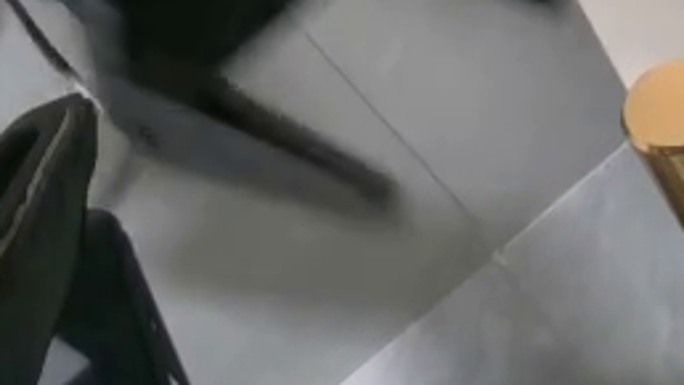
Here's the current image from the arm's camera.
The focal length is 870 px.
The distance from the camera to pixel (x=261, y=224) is 0.774 metres.
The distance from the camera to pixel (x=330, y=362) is 0.930 metres.
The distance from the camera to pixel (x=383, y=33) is 0.667 metres.
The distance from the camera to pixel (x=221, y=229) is 0.762 metres.
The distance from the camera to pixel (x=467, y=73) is 0.720 metres.
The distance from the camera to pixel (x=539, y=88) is 0.754 metres.
